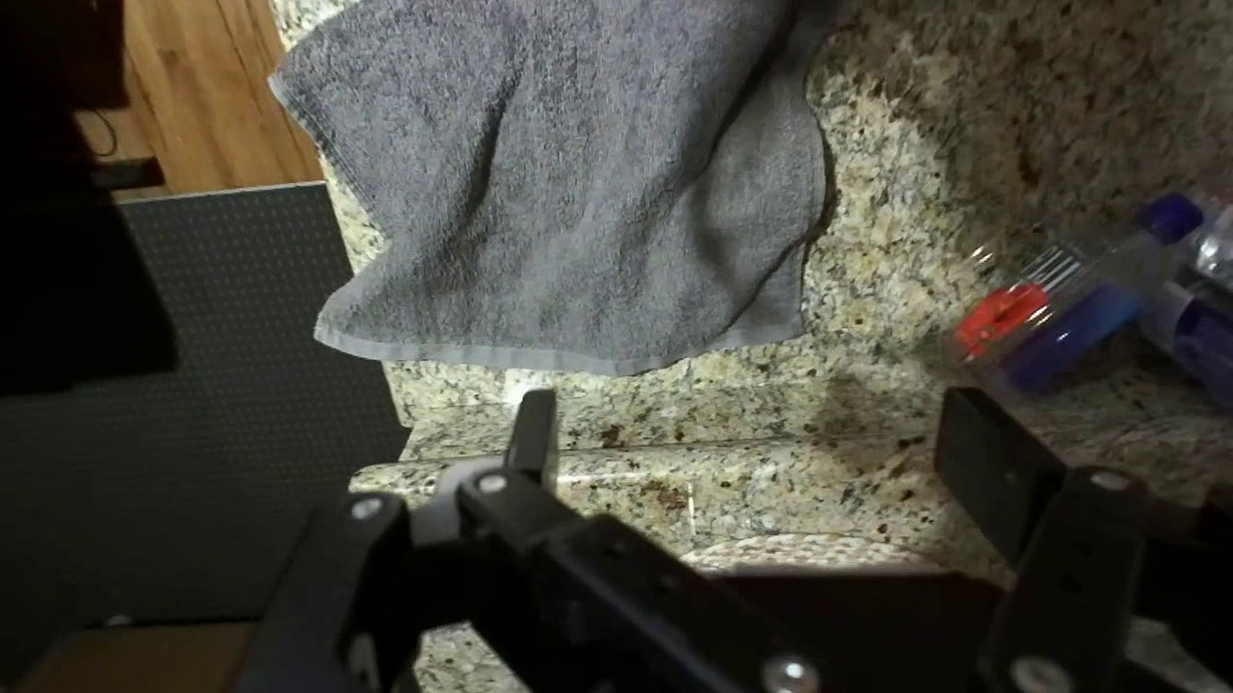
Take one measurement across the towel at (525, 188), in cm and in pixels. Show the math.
Actual span ≈ 35.1 cm
Endpoints: (351, 188), (826, 188)
Span in the image = 826 - 351 = 475 px
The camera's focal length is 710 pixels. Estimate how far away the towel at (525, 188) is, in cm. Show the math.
Distance = focal length × actual span / span in the image = 710 × 35.1 / 475 = 52.5 cm
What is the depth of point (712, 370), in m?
0.600
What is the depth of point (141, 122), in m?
1.391
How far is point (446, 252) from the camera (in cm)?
54.0
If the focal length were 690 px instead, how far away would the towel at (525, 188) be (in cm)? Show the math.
Distance = focal length × actual span / span in the image = 690 × 35.1 / 475 = 51.0 cm
